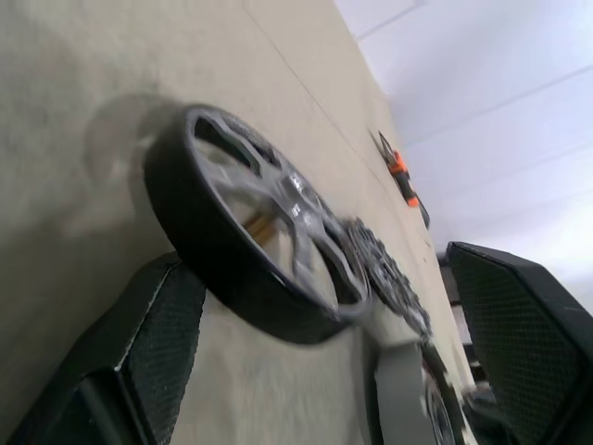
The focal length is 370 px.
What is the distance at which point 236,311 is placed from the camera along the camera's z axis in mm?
83

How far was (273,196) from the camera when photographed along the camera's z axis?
0.115 meters

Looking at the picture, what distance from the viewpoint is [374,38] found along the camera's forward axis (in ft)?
2.211

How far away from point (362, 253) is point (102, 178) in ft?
0.542

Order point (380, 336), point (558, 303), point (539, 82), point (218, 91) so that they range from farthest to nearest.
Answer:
point (539, 82) → point (380, 336) → point (218, 91) → point (558, 303)

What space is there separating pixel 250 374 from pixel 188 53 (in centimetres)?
12.2

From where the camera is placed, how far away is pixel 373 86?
68.6 cm

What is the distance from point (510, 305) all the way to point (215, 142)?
0.283ft

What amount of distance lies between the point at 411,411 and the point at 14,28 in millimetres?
203

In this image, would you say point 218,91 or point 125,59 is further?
point 218,91

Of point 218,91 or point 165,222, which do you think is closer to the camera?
point 165,222

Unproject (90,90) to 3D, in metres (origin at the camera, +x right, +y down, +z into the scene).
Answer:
(-0.053, -0.037, 0.095)

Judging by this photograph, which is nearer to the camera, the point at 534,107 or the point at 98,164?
the point at 98,164

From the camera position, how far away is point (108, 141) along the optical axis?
9.5 centimetres

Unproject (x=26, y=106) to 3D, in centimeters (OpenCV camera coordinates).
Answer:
(-5.8, -2.7, 7.8)

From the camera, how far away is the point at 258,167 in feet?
0.378

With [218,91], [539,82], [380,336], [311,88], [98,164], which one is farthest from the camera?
[539,82]

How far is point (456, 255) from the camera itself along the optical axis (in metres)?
0.098

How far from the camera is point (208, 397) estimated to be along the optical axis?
0.096 m

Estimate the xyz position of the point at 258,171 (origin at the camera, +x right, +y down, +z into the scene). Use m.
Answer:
(-0.011, -0.018, 0.114)

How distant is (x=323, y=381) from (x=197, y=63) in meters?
0.143

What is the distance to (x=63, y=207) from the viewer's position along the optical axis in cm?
7.9
